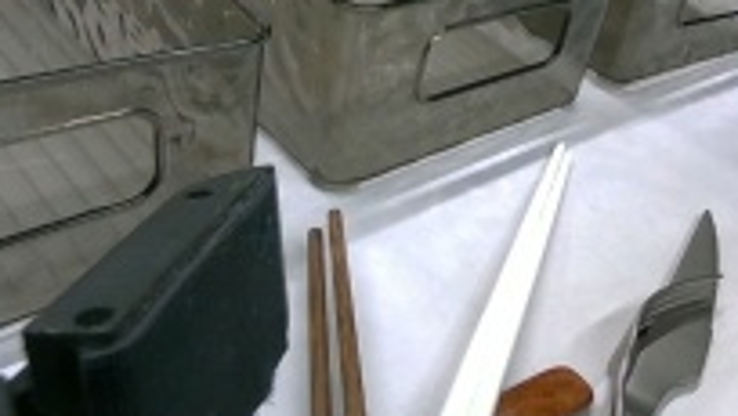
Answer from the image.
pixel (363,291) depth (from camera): 26.2 cm.
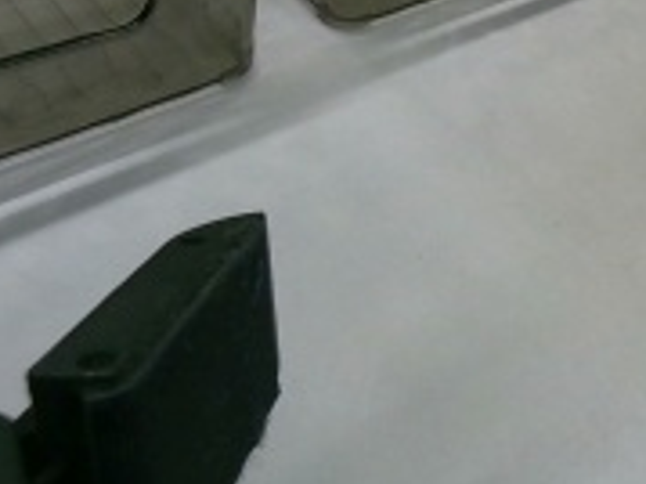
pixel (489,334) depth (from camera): 20.1 cm.
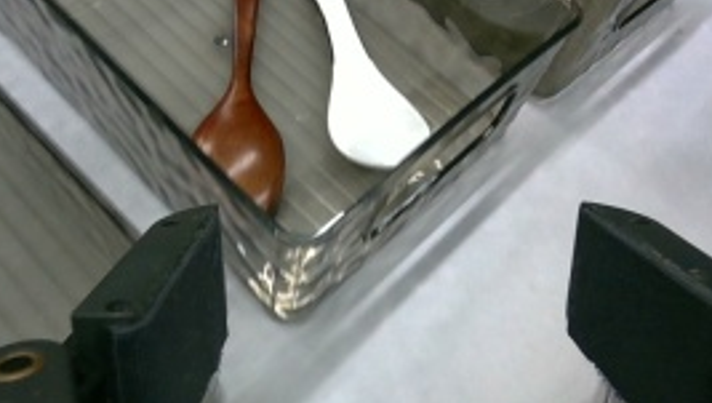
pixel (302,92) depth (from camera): 27.9 cm.
